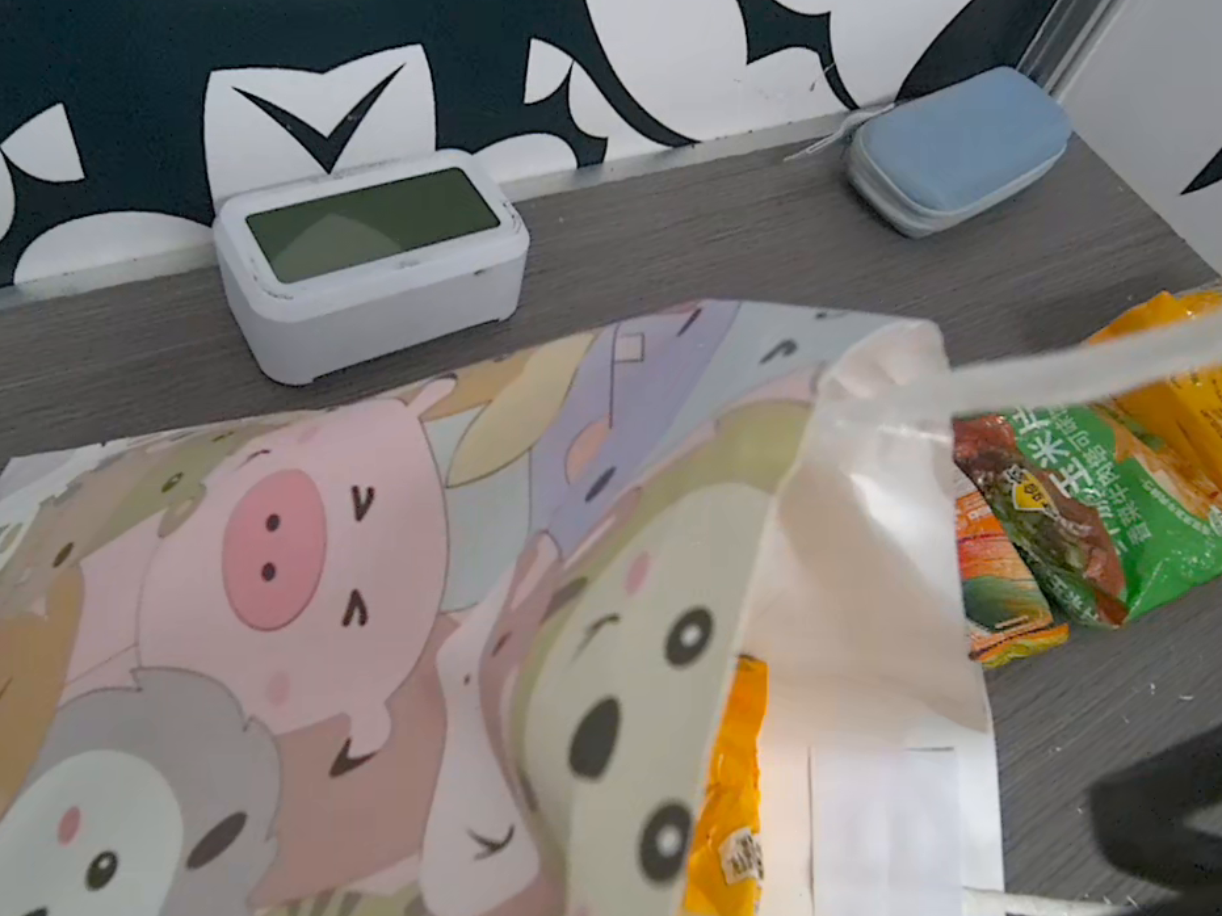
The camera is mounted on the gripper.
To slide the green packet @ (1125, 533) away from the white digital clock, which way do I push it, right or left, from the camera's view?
right
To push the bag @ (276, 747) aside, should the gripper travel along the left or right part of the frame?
left
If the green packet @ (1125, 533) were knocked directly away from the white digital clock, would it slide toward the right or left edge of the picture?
right
